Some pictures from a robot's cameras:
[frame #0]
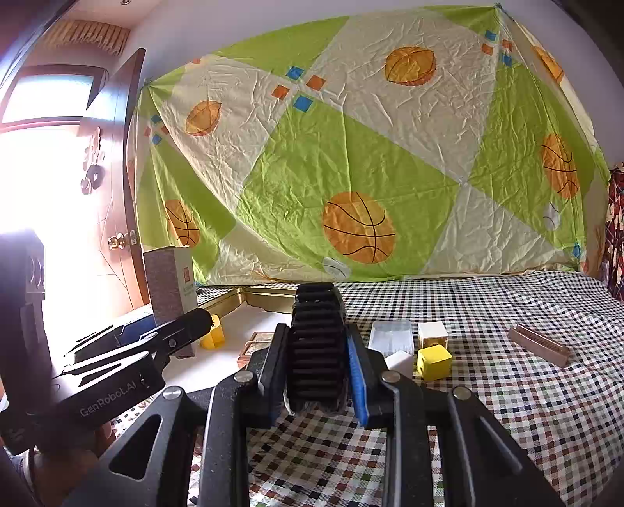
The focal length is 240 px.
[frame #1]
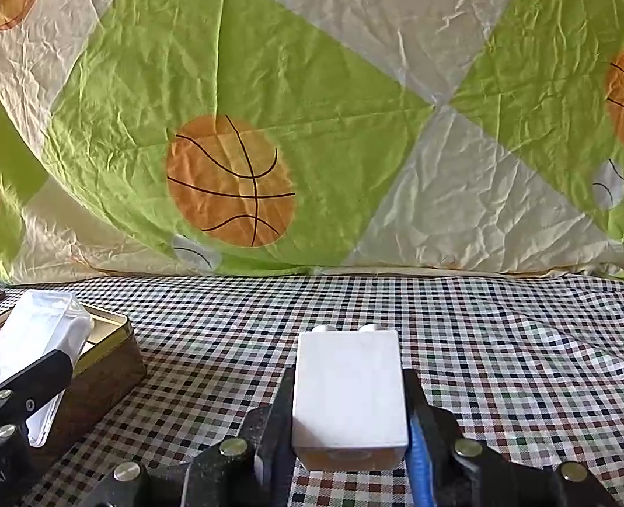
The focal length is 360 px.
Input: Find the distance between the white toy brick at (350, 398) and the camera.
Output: Estimated at 3.6 in.
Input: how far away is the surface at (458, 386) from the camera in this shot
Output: Estimated at 9.4 in.
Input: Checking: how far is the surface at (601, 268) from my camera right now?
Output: The depth is 14.8 in.
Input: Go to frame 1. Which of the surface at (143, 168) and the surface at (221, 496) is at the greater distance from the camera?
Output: That would be the surface at (143, 168).
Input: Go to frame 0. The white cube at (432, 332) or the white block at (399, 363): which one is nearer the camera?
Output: the white block
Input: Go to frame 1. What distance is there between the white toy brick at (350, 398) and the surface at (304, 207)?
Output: roughly 12.8 in
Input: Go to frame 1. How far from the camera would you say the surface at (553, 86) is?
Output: Depth: 12.8 in.
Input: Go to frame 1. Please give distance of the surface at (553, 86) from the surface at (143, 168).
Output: ~19.9 in
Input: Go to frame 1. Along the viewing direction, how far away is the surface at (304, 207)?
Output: Looks like 15.9 in.
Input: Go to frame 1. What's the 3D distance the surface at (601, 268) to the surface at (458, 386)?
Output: approx 13.0 in
